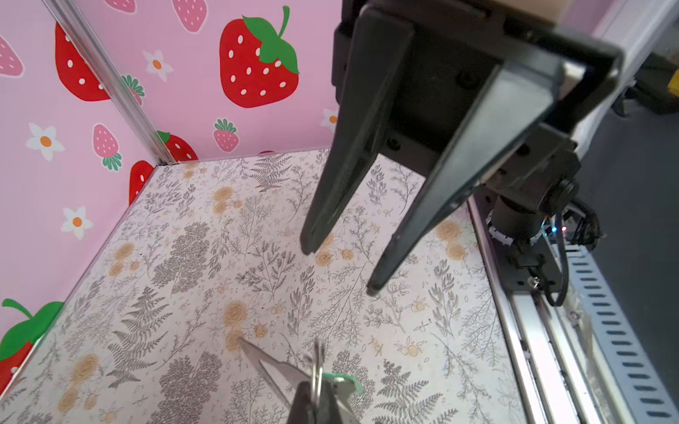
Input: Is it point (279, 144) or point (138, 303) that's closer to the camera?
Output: point (138, 303)
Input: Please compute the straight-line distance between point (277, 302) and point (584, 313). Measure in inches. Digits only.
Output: 15.6
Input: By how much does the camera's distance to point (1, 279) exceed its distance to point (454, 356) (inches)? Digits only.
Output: 2.6
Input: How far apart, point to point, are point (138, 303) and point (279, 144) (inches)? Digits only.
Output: 18.0
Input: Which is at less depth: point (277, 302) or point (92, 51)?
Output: point (277, 302)
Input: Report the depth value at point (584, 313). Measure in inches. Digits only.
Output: 14.8
